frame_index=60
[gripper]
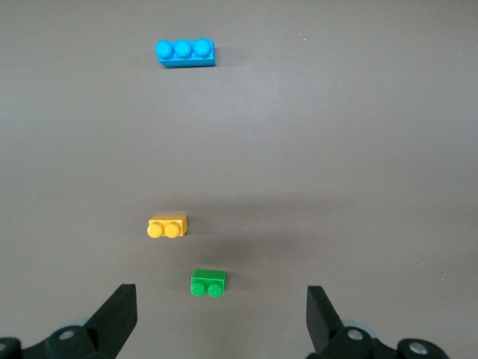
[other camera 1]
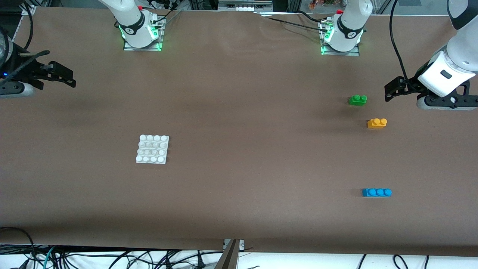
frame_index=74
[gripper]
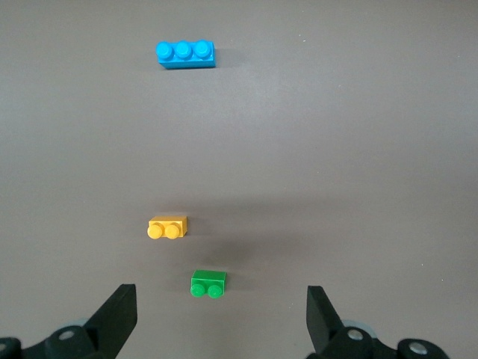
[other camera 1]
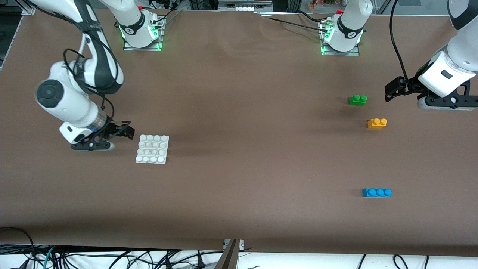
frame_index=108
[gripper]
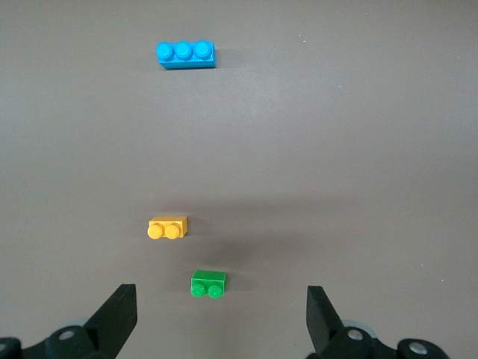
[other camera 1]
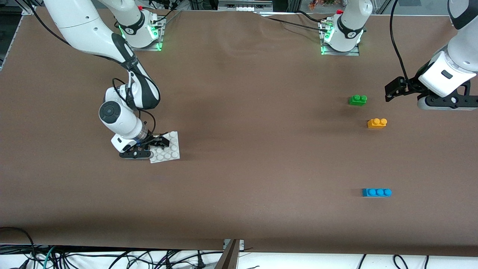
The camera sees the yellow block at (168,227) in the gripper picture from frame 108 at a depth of 20 inches.
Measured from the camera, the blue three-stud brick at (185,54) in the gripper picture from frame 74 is 19 inches away.
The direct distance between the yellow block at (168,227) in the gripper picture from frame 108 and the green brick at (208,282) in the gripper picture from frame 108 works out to 5 inches.
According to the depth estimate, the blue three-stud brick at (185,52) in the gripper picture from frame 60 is 19 inches from the camera.
